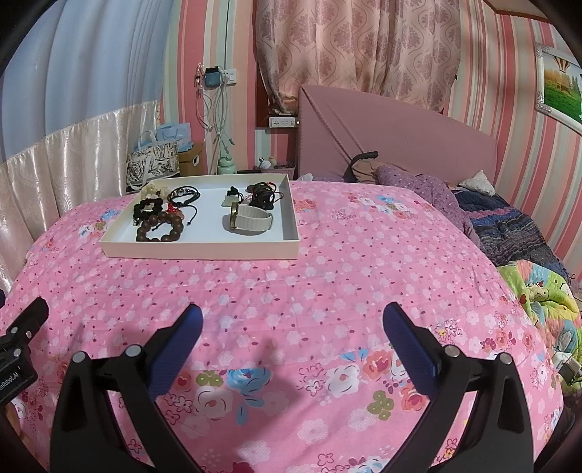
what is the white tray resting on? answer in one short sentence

it's resting on the pink floral bedspread.

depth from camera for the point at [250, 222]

13.1 in, roughly.

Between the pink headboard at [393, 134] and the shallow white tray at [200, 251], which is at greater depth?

The farther one is the pink headboard.

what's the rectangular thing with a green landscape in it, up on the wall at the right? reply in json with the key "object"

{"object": "framed picture"}

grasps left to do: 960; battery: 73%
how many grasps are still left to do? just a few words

960 grasps

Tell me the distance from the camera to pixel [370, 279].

Approximately 11.2 in.

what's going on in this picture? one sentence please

a robot gripper's black fingers reach over a bed with a floral spread, where a shallow tray holds a few dark bands and other small items, with curtains and striped walls behind.

